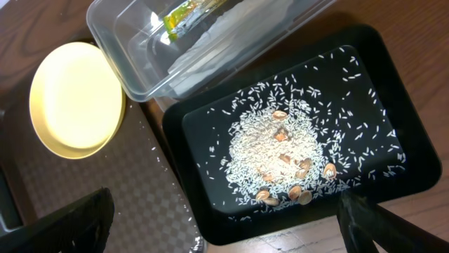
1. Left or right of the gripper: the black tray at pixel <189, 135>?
Going by the photo, left.
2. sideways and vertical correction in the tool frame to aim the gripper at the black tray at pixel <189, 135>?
Move the gripper 0.048 meters to the left and 0.079 meters down.
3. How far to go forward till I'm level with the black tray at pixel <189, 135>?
0.220 meters ahead.
